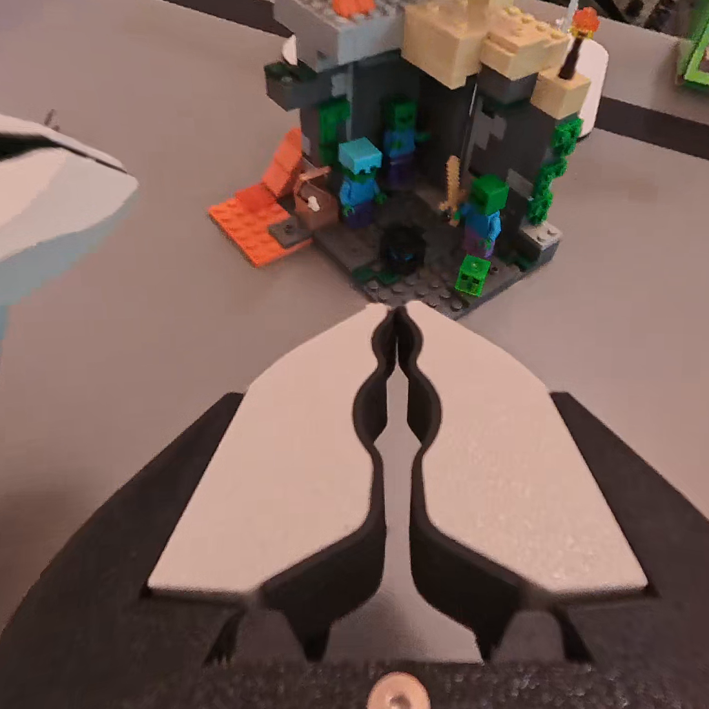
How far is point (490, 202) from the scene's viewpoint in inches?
8.84

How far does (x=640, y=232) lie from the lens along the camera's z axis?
28.0 centimetres

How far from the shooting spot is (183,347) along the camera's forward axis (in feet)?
0.748

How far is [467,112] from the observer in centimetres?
24.3

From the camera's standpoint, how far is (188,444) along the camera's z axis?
0.088 metres

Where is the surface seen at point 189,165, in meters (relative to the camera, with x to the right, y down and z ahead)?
(-0.092, -0.107, 0.301)

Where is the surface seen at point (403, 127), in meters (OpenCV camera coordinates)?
(0.026, -0.114, 0.257)

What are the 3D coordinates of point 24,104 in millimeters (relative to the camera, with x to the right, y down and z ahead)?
(-196, -151, 328)

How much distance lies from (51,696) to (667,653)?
0.216ft

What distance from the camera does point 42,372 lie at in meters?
0.220

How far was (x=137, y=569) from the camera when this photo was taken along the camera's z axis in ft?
0.227

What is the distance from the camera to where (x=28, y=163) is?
0.364 ft

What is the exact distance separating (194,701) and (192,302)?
207 mm

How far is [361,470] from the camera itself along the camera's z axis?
0.080 metres
